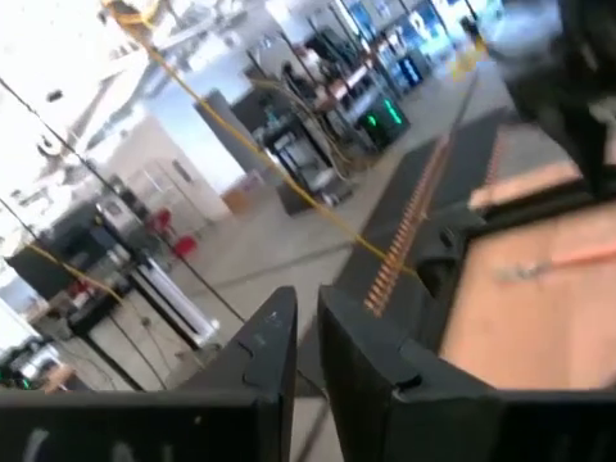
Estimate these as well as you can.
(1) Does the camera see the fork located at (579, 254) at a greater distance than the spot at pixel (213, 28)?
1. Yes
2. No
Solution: 2. No
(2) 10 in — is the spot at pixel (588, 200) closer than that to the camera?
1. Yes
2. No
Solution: 2. No
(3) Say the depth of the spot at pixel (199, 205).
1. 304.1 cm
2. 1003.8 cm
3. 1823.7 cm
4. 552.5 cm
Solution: 4. 552.5 cm
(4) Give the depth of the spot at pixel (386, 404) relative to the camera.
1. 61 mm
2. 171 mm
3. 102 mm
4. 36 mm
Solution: 1. 61 mm
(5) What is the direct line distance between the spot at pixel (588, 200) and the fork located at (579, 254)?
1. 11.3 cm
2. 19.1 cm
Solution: 1. 11.3 cm
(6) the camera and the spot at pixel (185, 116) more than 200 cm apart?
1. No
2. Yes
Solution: 2. Yes
